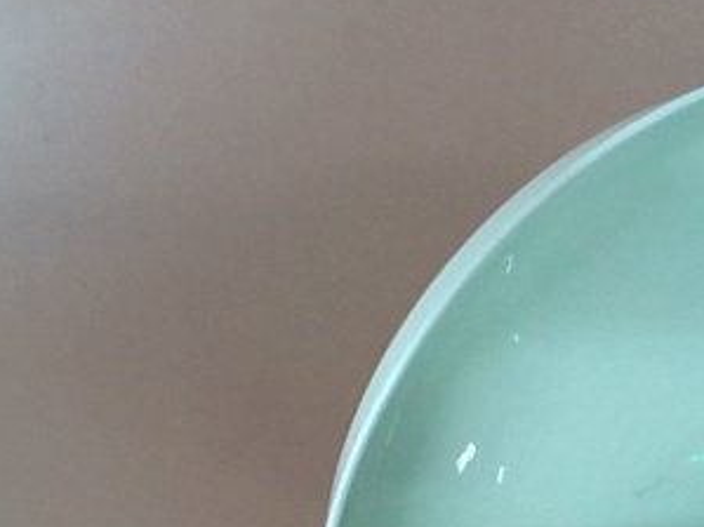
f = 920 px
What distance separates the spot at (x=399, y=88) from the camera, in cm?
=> About 43.5 centimeters
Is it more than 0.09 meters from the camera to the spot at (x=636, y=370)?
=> Yes
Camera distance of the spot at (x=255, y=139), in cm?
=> About 49.3 centimeters
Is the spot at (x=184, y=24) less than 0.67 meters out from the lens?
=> Yes
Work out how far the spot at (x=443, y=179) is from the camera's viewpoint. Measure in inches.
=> About 17.0 inches
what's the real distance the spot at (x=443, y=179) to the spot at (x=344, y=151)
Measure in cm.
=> About 5.8 centimeters
